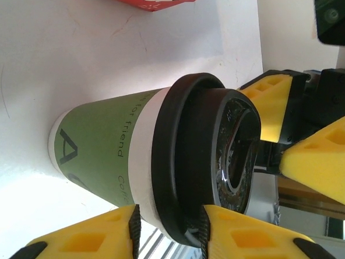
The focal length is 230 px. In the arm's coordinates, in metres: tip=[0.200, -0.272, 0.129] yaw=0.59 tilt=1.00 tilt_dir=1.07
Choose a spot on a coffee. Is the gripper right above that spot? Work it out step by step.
Coffee: at (113, 149)
Spot straight below the gripper: (169, 216)
Offset right in the picture ≈ -0.004 m
Offset up in the picture ≈ 0.027 m
Picture right, in the arm's axes = (cos(yaw), sin(yaw)) = (cos(0.59), sin(0.59)) = (0.831, 0.556)
Picture up, in the arm's axes = (-sin(yaw), cos(yaw)) = (-0.556, 0.831)
Move = offset right · picture right + offset up · picture up = -0.004 · (0.831, 0.556) + 0.027 · (-0.556, 0.831) = (-0.018, 0.020) m
New position = tip + move = (0.200, -0.272) + (-0.018, 0.020) = (0.182, -0.252) m
Distance to move = √((-0.018)² + 0.020²) = 0.027 m
Lined up (within 0.02 m)? 0.027 ≥ 0.02, so no
